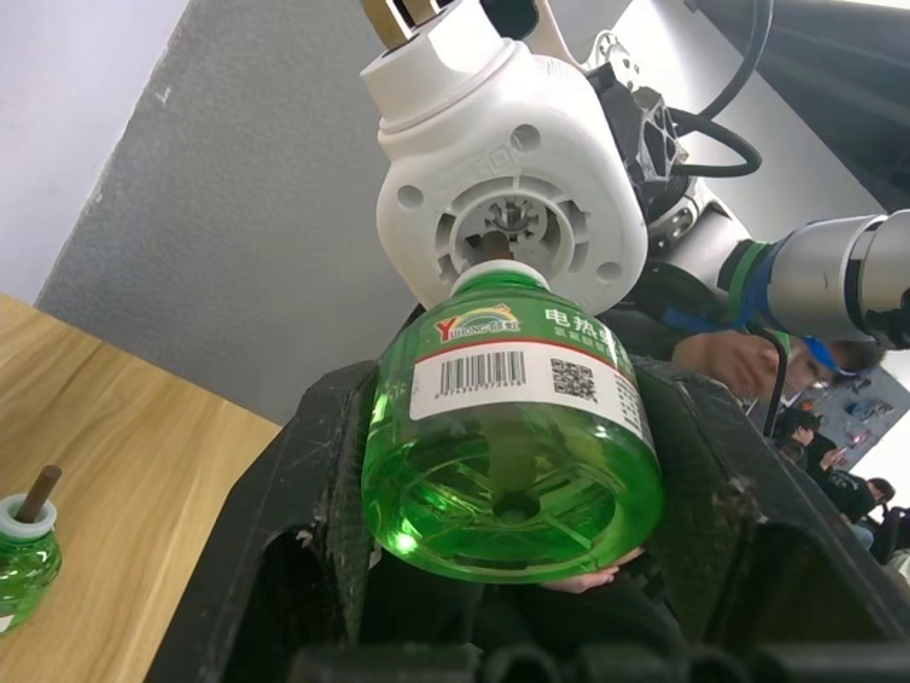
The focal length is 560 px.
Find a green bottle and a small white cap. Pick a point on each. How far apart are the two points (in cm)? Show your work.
Green bottle: pixel (514, 473), depth ~ 7.1 cm
Small white cap: pixel (33, 532), depth ~ 22.6 cm
Difference across the image ~ 19.0 cm
Depth difference = 22.6 - 7.1 = 15.5 cm
Straight-line distance = sqrt(difference across the image**2 + depth difference**2) = sqrt(19.0**2 + 15.5**2) = 24.5 cm
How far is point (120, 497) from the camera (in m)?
0.327
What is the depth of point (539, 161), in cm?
10.9
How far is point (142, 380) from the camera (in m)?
0.436
